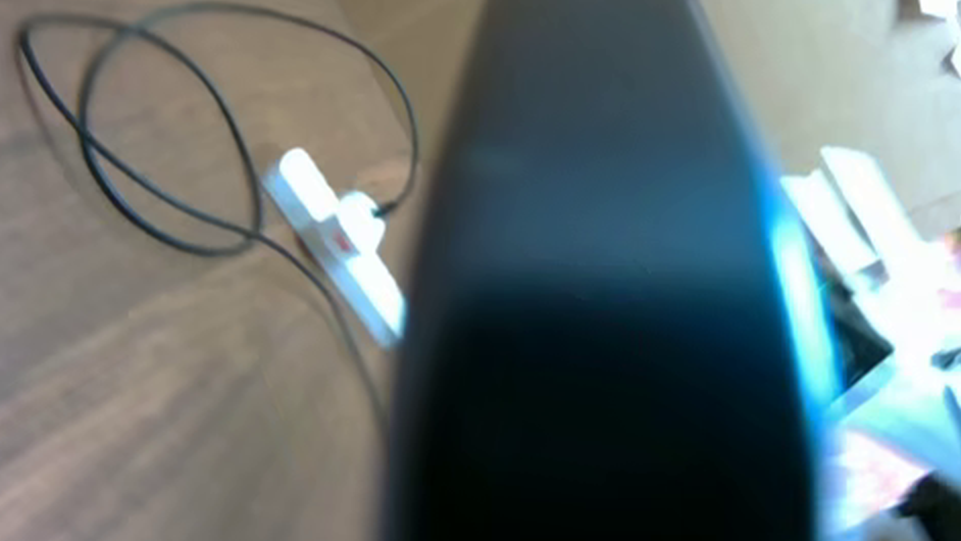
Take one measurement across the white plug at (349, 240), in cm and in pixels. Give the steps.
Real size ≈ 6.8 cm
Edges: (319, 262), (381, 219)
Size in the image = √((381 - 319)² + (262 - 219)²) = 75 px
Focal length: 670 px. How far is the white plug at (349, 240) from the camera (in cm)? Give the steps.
Distance = focal length × real size / size in the image = 670 × 6.8 / 75 = 60.7 cm
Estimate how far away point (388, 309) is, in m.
0.637
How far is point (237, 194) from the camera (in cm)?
53.6
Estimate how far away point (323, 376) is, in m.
0.537
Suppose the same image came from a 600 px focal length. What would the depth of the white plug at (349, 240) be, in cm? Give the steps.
Distance = focal length × real size / size in the image = 600 × 6.8 / 75 = 54.4 cm
